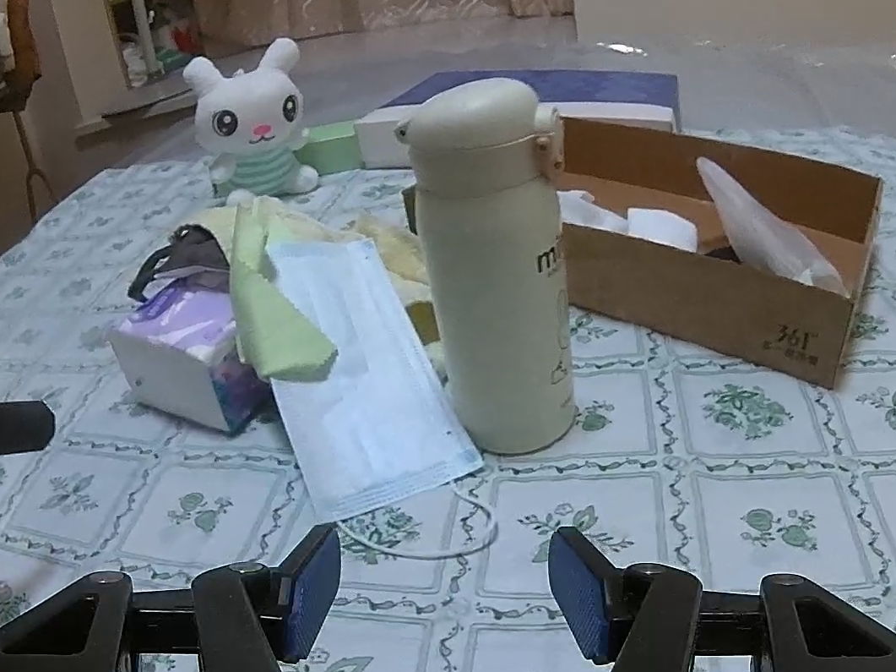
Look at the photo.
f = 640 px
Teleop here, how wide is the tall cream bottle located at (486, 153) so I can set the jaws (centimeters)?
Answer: I'd put it at 6.2 centimeters.
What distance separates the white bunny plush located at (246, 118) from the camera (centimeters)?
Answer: Its depth is about 59.0 centimeters.
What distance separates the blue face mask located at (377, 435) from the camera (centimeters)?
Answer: Its depth is about 32.4 centimeters.
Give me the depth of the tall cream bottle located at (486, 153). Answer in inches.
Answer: I'd estimate 9.5 inches.
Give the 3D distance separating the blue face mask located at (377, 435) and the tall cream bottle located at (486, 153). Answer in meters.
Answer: My estimate is 0.153 meters.
